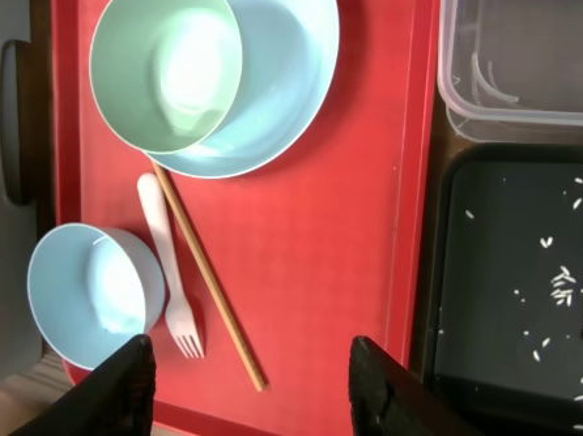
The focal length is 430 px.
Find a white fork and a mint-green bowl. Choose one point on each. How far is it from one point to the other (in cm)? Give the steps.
White fork: at (178, 312), depth ~ 34.4 cm
Mint-green bowl: at (166, 56), depth ~ 32.8 cm
Difference across the image ~ 20.3 cm
Depth difference = 34.4 - 32.8 = 1.6 cm
Distance = sqrt(difference across the image**2 + depth difference**2) = sqrt(20.3**2 + 1.6**2) = 20.4 cm
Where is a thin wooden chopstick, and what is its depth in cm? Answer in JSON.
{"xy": [171, 196], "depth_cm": 33.7}
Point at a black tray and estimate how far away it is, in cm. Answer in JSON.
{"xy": [511, 392], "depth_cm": 27.0}
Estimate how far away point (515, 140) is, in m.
0.251
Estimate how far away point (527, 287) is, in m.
0.260
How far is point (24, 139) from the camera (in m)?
0.398
